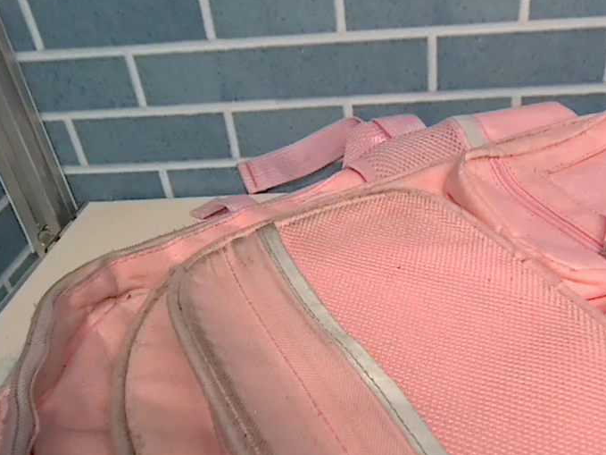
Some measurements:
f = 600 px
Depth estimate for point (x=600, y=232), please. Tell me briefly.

Close to 28cm.

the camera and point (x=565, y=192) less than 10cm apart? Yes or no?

no

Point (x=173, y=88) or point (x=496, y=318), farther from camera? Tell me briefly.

It would be point (x=173, y=88).

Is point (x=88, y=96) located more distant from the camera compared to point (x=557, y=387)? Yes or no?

yes

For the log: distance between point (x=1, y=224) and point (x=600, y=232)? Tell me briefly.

44cm or so.

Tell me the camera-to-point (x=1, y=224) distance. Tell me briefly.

51cm from the camera.

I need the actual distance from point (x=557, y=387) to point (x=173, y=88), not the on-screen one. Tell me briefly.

37cm or so.

